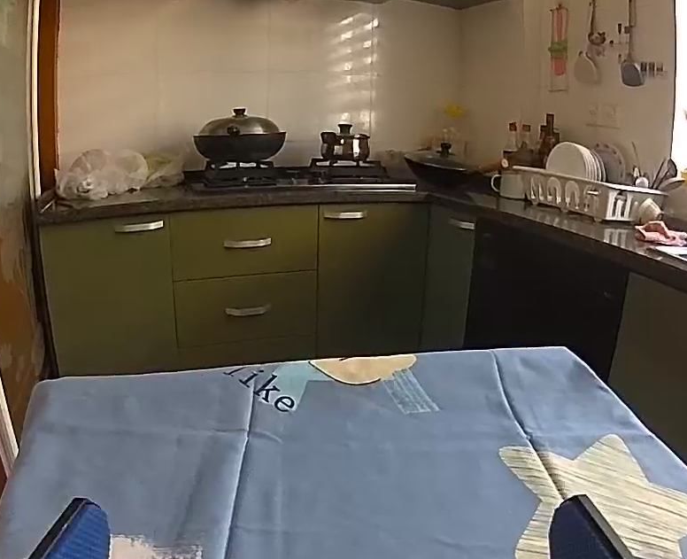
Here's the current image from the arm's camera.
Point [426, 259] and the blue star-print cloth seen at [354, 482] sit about 5.0 feet from each other.
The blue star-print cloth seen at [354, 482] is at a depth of 1.4 feet.
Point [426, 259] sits 6.2 feet from the camera.
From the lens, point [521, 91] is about 6.6 feet away.
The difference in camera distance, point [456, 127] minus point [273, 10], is 1.2 feet.
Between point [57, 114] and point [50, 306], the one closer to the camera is point [50, 306].
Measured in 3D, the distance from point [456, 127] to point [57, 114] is 5.5 feet.
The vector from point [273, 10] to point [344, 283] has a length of 3.8 feet.
